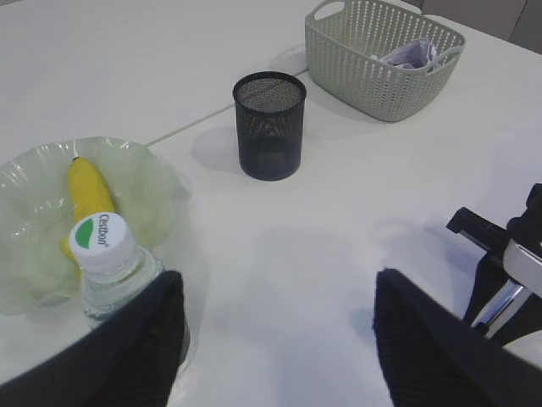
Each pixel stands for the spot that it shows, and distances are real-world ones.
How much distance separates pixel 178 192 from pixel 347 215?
0.205m

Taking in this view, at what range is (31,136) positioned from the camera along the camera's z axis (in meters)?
0.577

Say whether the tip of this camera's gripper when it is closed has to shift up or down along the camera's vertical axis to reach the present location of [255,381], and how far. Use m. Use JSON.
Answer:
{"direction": "down", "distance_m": 0.129}

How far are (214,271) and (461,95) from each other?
1.573 feet

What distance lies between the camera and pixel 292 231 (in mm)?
462

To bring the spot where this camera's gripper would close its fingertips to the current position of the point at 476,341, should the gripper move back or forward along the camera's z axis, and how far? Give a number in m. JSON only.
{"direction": "back", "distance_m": 0.039}

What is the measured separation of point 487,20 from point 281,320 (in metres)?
2.038

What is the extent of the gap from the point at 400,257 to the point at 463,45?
32.3 centimetres

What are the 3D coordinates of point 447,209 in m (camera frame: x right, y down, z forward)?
(0.203, 0.024, 0.484)

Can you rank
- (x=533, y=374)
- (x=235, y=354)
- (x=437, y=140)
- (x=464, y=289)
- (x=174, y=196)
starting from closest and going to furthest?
(x=533, y=374)
(x=235, y=354)
(x=464, y=289)
(x=174, y=196)
(x=437, y=140)

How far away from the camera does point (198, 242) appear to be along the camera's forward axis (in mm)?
452

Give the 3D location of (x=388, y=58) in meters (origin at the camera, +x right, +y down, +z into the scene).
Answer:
(0.171, -0.192, 0.616)

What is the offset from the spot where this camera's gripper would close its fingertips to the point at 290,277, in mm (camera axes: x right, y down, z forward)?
(17, 58, 300)

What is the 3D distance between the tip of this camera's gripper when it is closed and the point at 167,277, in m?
0.033

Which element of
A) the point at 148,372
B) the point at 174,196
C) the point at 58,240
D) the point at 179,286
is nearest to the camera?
the point at 148,372

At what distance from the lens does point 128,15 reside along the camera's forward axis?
0.842 meters

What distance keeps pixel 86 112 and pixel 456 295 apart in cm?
54.3

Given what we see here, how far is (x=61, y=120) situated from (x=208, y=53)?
276mm

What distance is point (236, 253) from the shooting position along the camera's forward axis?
0.441 meters

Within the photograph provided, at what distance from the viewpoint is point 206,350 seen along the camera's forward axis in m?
0.369

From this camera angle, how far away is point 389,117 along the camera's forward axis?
23.38 inches

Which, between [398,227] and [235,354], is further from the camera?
[398,227]

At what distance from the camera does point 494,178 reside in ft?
1.709

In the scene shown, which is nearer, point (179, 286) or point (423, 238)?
point (179, 286)

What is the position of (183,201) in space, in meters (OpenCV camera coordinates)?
(-0.105, 0.014, 0.494)

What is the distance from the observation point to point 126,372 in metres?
0.079

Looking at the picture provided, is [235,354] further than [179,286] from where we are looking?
Yes
